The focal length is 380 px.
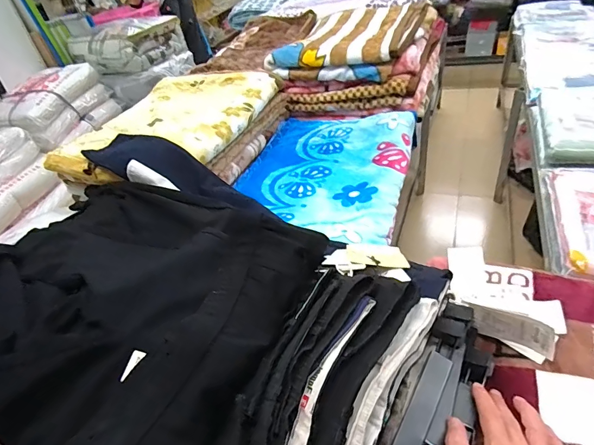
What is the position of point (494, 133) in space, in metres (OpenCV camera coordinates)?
(1.158, -0.529, 2.357)

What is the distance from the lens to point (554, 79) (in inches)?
58.73

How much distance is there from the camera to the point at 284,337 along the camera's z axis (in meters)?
0.465

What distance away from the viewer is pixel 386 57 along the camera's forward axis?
1.262 meters

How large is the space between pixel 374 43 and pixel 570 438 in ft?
3.913

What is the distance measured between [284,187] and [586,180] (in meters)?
0.721

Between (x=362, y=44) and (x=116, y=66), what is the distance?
1.578 metres

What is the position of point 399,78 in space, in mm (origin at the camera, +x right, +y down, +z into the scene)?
(337, -480, 1302)

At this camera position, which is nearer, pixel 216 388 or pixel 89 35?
pixel 216 388

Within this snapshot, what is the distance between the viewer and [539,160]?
110.5 cm

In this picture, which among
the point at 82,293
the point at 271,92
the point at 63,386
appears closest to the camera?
the point at 63,386

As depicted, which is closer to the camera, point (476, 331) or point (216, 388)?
point (216, 388)

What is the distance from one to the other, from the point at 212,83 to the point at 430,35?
944mm

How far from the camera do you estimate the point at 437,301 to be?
1.618 feet

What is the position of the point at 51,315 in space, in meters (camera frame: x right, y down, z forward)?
(-0.400, 0.151, 0.583)

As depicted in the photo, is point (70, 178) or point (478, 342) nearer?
point (478, 342)

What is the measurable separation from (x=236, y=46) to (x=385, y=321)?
1.778 metres

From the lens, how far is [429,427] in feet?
1.459

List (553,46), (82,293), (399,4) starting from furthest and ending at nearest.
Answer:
(399,4) > (553,46) > (82,293)

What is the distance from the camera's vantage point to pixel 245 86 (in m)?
1.345

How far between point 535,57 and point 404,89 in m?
0.720

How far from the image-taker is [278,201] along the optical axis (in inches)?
41.11

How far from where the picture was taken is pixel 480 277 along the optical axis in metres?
0.606
